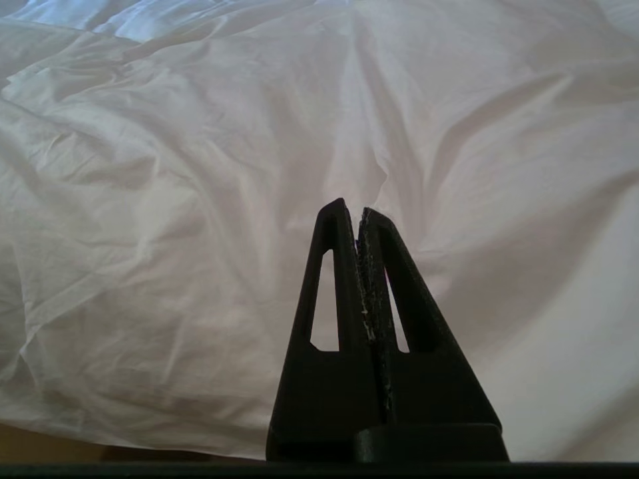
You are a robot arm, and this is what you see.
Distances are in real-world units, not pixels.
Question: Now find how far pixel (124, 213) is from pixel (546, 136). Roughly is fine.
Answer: ~33 centimetres

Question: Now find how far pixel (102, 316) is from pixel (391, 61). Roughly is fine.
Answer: ~35 centimetres

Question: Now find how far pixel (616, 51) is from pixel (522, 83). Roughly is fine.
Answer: ~12 centimetres

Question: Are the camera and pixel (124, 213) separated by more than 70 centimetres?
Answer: no

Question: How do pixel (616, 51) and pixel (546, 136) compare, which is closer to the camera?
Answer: pixel (546, 136)

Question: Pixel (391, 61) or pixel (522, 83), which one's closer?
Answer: pixel (522, 83)

